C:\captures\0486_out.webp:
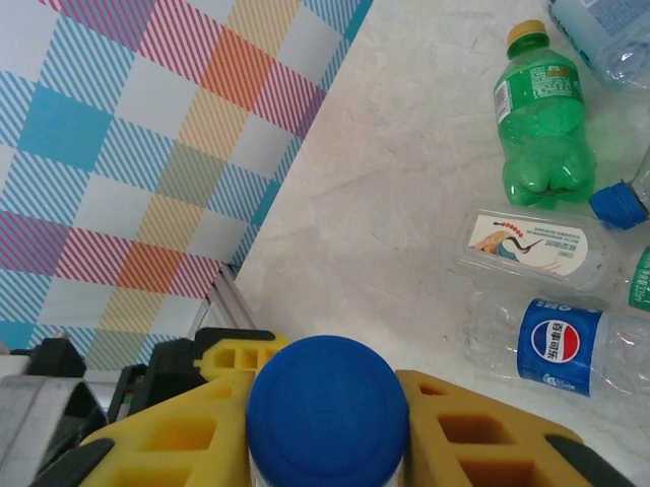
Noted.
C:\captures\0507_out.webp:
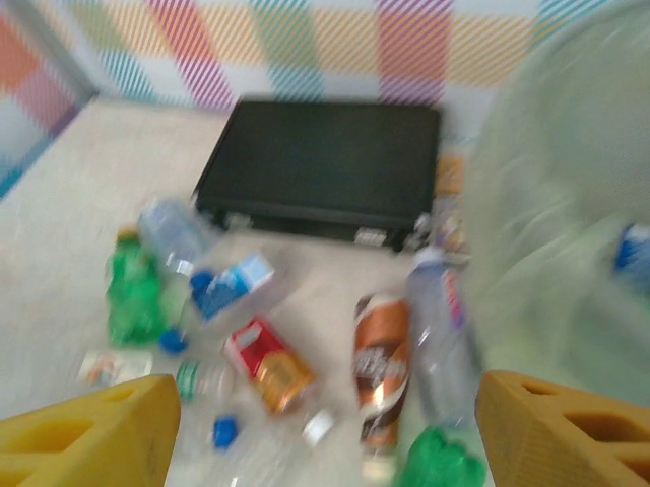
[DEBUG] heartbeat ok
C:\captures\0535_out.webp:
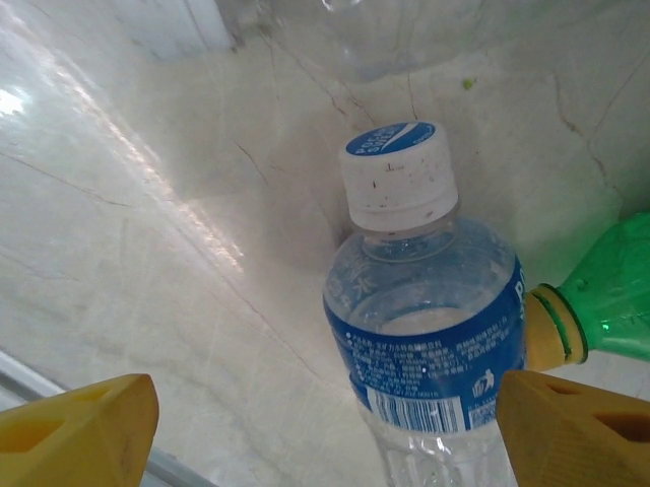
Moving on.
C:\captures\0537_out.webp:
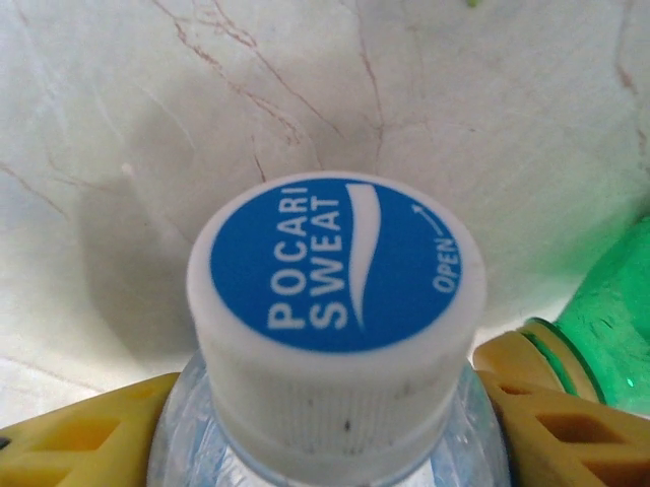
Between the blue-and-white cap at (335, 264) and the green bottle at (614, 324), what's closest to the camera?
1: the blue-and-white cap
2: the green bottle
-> 1
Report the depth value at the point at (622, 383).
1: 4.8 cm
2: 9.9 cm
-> 2
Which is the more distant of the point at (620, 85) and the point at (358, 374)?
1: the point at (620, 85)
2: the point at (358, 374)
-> 1
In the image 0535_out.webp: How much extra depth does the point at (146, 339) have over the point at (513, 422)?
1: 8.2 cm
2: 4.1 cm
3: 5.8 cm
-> 1
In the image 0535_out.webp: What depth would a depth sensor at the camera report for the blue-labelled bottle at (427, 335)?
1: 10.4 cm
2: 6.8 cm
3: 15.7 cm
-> 1
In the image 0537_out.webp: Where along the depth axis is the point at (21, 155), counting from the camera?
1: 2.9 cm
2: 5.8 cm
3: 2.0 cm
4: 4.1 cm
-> 2
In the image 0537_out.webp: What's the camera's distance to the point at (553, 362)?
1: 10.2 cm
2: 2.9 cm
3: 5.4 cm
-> 1
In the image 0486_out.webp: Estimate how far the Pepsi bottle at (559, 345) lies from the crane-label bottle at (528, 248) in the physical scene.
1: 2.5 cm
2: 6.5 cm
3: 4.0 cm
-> 2
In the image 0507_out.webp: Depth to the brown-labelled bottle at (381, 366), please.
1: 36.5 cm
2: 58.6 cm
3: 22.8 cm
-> 1
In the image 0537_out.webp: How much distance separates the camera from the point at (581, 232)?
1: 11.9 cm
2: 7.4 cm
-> 1
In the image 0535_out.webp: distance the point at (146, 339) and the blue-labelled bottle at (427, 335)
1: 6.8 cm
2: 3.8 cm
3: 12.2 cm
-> 3
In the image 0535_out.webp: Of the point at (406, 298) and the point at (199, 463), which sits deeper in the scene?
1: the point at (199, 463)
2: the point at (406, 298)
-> 1
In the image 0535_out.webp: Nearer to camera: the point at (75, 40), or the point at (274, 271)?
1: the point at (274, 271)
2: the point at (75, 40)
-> 2
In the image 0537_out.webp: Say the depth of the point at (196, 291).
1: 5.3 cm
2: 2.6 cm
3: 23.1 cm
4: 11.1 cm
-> 1
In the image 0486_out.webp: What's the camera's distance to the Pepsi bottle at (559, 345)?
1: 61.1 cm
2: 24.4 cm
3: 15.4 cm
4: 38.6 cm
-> 2
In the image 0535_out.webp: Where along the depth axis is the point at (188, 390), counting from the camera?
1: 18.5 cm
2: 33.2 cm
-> 1
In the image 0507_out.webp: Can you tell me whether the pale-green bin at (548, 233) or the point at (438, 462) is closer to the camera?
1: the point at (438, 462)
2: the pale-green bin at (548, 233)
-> 2
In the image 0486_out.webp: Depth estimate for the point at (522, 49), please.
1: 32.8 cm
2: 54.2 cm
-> 1
